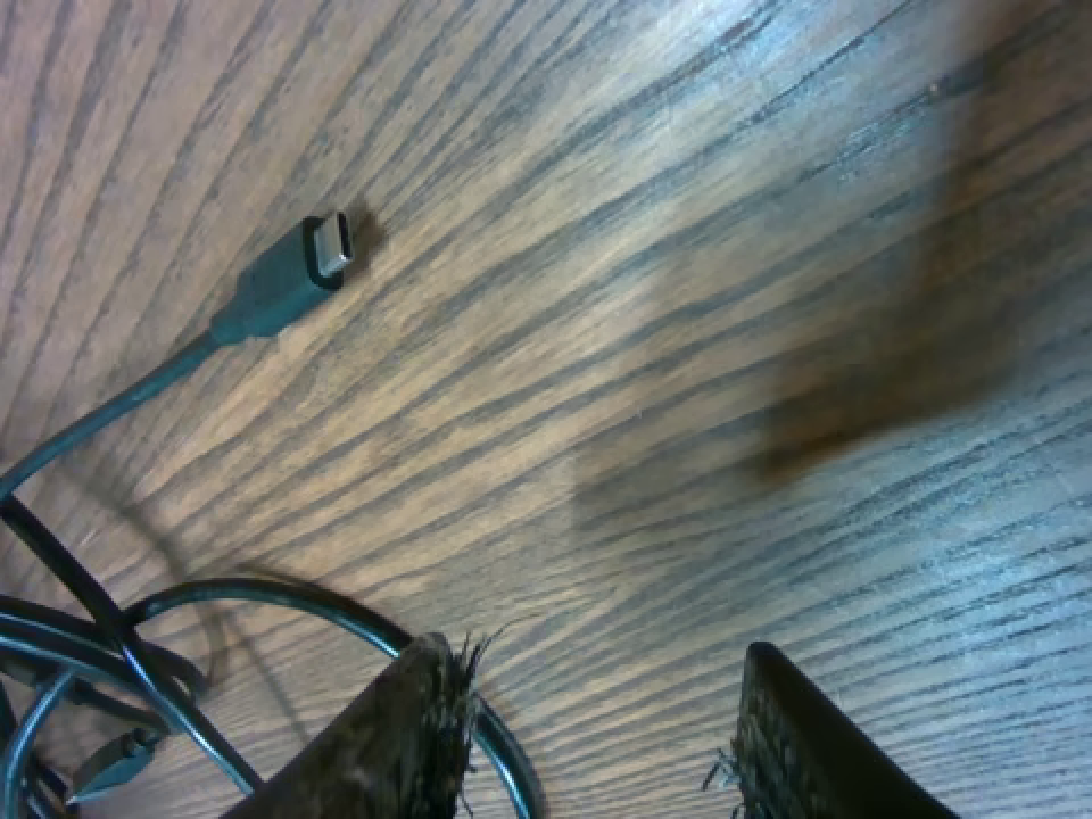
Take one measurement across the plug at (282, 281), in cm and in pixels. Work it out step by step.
Physical size ≈ 1.1 cm
Opposite edges: (262, 256), (306, 310)
Apparent size = √((306 - 262)² + (310 - 256)²) = 70 px
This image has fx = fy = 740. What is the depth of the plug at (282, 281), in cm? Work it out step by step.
Depth = focal length × physical size / apparent size = 740 × 1.1 / 70 = 11.6 cm
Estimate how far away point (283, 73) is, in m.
0.11
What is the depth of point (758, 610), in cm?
12.3
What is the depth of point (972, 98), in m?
0.08
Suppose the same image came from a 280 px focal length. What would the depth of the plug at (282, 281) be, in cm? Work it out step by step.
Depth = focal length × physical size / apparent size = 280 × 1.1 / 70 = 4.4 cm
